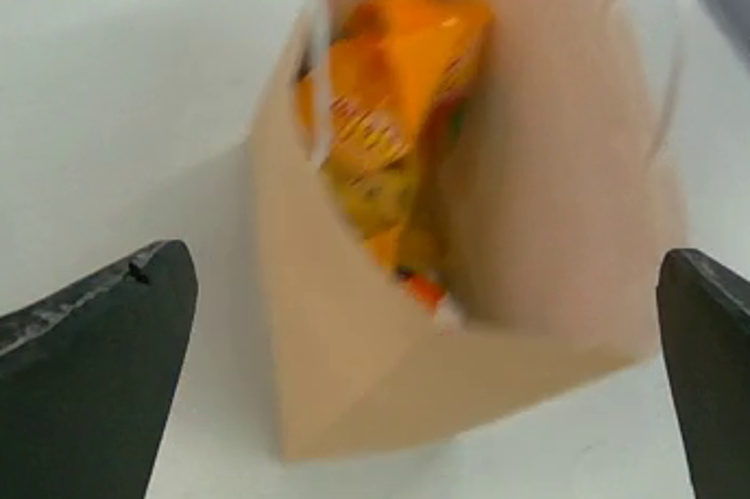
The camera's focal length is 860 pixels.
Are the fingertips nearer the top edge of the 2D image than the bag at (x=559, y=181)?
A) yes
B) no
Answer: B
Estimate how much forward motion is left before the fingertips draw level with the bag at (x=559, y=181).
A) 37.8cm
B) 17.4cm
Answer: B
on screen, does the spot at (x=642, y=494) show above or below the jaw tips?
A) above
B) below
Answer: B
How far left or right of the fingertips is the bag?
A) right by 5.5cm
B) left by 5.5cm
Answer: A
